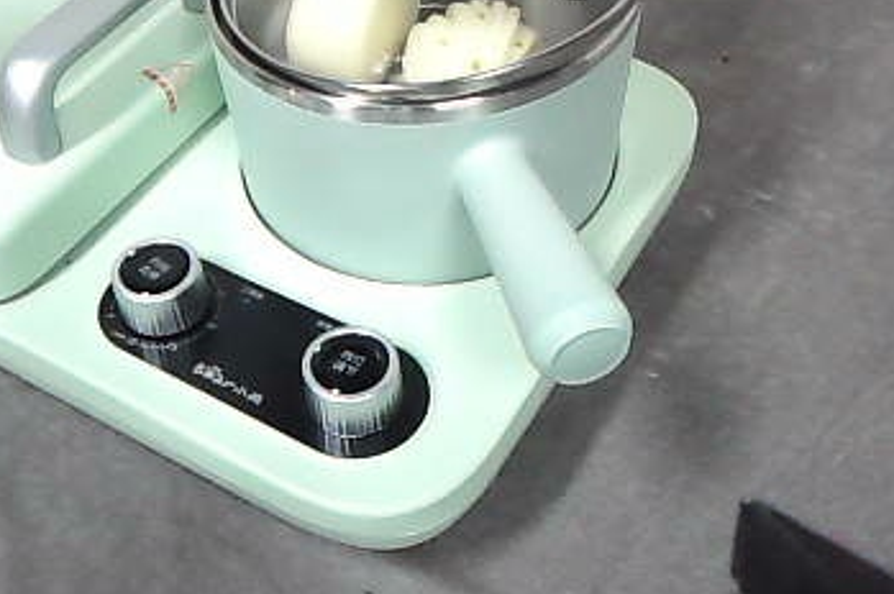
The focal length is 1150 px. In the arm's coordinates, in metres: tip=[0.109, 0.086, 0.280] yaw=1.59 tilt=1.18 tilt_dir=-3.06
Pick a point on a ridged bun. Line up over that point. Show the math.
Ridged bun: at (467, 42)
Where the gripper would land: below the picture
Offset right in the picture: about 0.036 m
Offset up in the picture: about 0.290 m
Picture right, in the arm's axes = (cos(yaw), sin(yaw)) = (cos(1.59), sin(1.59)) = (-0.019, 1.000)
Picture up, in the arm's axes = (-sin(yaw), cos(yaw)) = (-1.000, -0.019)
Move = offset right * picture right + offset up * picture up = 0.036 * (-0.019, 1.000) + 0.290 * (-1.000, -0.019) = (-0.291, 0.030) m
New position = tip + move = (0.109, 0.086) + (-0.291, 0.030) = (-0.182, 0.116) m
Length of the move = sqrt((-0.291)^2 + 0.030^2) = 0.293 m
Lined up to begin with (within 0.02 m)? 0.293 >= 0.02, so no
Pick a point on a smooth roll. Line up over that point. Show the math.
Smooth roll: at (349, 11)
Where the gripper would land: below the picture
Offset right in the picture: about -0.007 m
Offset up in the picture: about 0.314 m
Picture right, in the arm's axes = (cos(yaw), sin(yaw)) = (cos(1.59), sin(1.59)) = (-0.019, 1.000)
Picture up, in the arm's axes = (-sin(yaw), cos(yaw)) = (-1.000, -0.019)
Move = offset right * picture right + offset up * picture up = -0.007 * (-0.019, 1.000) + 0.314 * (-1.000, -0.019) = (-0.314, -0.013) m
New position = tip + move = (0.109, 0.086) + (-0.314, -0.013) = (-0.205, 0.073) m
Length of the move = sqrt((-0.314)^2 + (-0.013)^2) = 0.314 m
Lined up to begin with (within 0.02 m)? 0.314 >= 0.02, so no
